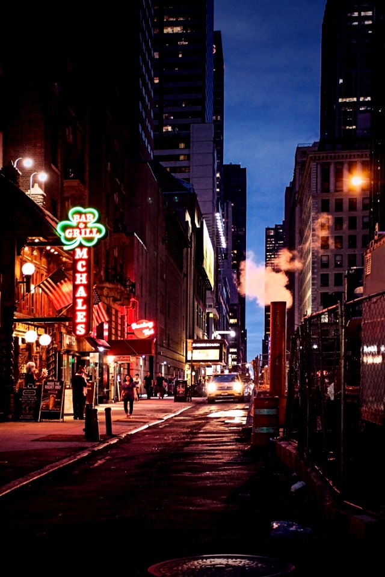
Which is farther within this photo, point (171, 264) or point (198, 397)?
point (171, 264)

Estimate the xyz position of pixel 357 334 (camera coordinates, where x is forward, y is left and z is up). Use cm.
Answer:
(1647, -386, -108)

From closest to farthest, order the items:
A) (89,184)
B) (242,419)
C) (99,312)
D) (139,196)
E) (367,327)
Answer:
(367,327)
(242,419)
(99,312)
(89,184)
(139,196)

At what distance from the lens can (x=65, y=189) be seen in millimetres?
33438

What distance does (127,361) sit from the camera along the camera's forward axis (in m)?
42.9

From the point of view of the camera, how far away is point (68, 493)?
923 cm

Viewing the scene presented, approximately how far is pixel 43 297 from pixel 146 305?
98.2 ft

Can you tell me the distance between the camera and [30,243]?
25.4 metres

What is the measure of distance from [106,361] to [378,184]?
22.1 meters

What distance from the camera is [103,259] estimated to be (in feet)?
138

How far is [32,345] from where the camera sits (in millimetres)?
27453

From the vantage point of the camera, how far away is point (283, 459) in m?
12.0

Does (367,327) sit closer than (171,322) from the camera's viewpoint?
Yes

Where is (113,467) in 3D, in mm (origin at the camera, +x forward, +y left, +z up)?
(11930, 1346, -3054)

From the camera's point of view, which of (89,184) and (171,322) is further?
(171,322)

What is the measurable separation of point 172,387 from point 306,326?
183ft

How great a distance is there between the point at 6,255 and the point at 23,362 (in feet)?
15.5

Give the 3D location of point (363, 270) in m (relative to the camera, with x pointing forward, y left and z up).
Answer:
(14.04, -3.43, 0.36)

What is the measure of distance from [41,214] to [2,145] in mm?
7164

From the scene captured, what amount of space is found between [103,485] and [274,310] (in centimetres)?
968

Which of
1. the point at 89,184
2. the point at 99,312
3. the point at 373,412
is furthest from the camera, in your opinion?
the point at 89,184

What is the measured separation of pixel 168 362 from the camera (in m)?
74.0

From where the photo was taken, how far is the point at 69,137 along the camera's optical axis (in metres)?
34.2
